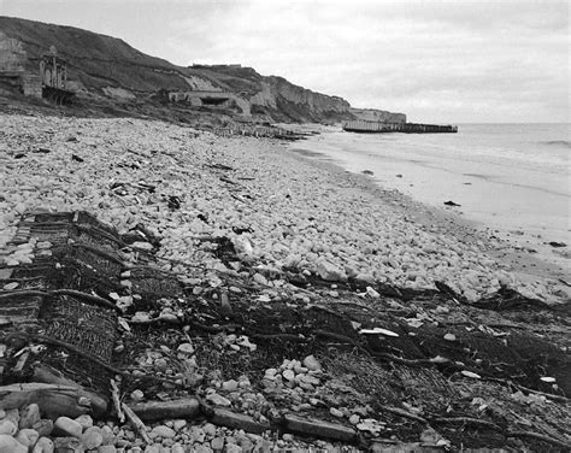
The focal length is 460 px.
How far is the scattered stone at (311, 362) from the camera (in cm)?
431.2
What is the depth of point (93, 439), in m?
2.757
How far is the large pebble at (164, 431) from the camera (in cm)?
309.6
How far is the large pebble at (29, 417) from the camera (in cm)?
270.0
